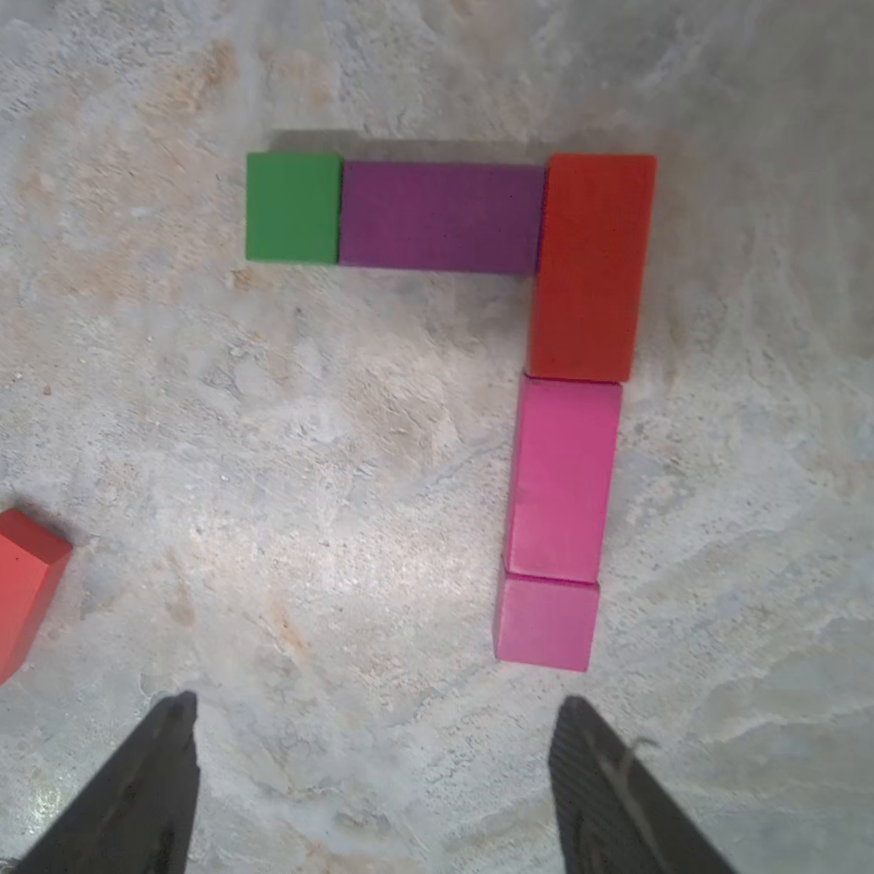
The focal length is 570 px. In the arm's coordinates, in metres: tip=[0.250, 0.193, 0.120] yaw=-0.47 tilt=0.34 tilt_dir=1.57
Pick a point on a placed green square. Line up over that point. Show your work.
Placed green square: pixel (294, 181)
Where the gripper would land: (424, 492)
Gap right in the image ≈ -0.040 m
Gap up in the image ≈ 0.096 m
Image right, in the arm's axes = (cos(yaw), sin(yaw)) = (cos(-0.47), sin(-0.47)) = (0.892, -0.453)
Image up, in the arm's axes = (-sin(yaw), cos(yaw)) = (0.453, 0.892)
Move = gap right × image right + gap up × image up = -0.040 × (0.892, -0.453) + 0.096 × (0.453, 0.892) = (0.008, 0.104) m
New position = tip + move = (0.250, 0.193) + (0.008, 0.104) = (0.258, 0.297) m
Distance to move = √(0.008² + 0.104²) = 0.104 m
Lined up to begin with (within 0.02 m)? 0.104 ≥ 0.02, so no
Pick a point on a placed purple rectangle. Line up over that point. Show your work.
Placed purple rectangle: pixel (430, 216)
Where the gripper would land: (424, 492)
Gap right in the image ≈ 0.002 m
Gap up in the image ≈ 0.087 m
Image right, in the arm's axes = (cos(yaw), sin(yaw)) = (cos(-0.47), sin(-0.47)) = (0.892, -0.453)
Image up, in the arm's axes = (-sin(yaw), cos(yaw)) = (0.453, 0.892)
Move = gap right × image right + gap up × image up = 0.002 × (0.892, -0.453) + 0.087 × (0.453, 0.892) = (0.041, 0.077) m
New position = tip + move = (0.250, 0.193) + (0.041, 0.077) = (0.291, 0.270) m
Distance to move = √(0.041² + 0.077²) = 0.087 m
Lined up to begin with (within 0.02 m)? 0.087 ≥ 0.02, so no
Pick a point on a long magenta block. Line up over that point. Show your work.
Long magenta block: pixel (565, 410)
Where the gripper would land: (424, 492)
Gap right in the image ≈ 0.044 m
Gap up in the image ≈ 0.032 m
Image right, in the arm's axes = (cos(yaw), sin(yaw)) = (cos(-0.47), sin(-0.47)) = (0.892, -0.453)
Image up, in the arm's axes = (-sin(yaw), cos(yaw)) = (0.453, 0.892)
Move = gap right × image right + gap up × image up = 0.044 × (0.892, -0.453) + 0.032 × (0.453, 0.892) = (0.054, 0.009) m
New position = tip + move = (0.250, 0.193) + (0.054, 0.009) = (0.304, 0.202) m
Distance to move = √(0.054² + 0.009²) = 0.055 m
Lined up to begin with (within 0.02 m)? 0.055 ≥ 0.02, so no
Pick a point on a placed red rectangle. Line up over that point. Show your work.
Placed red rectangle: pixel (599, 188)
Where the gripper would land: (424, 492)
Gap right in the image ≈ 0.050 m
Gap up in the image ≈ 0.094 m
Image right, in the arm's axes = (cos(yaw), sin(yaw)) = (cos(-0.47), sin(-0.47)) = (0.892, -0.453)
Image up, in the arm's axes = (-sin(yaw), cos(yaw)) = (0.453, 0.892)
Move = gap right × image right + gap up × image up = 0.050 × (0.892, -0.453) + 0.094 × (0.453, 0.892) = (0.087, 0.061) m
New position = tip + move = (0.250, 0.193) + (0.087, 0.061) = (0.337, 0.254) m
Distance to move = √(0.087² + 0.061²) = 0.106 m
Lined up to begin with (within 0.02 m)? 0.106 ≥ 0.02, so no
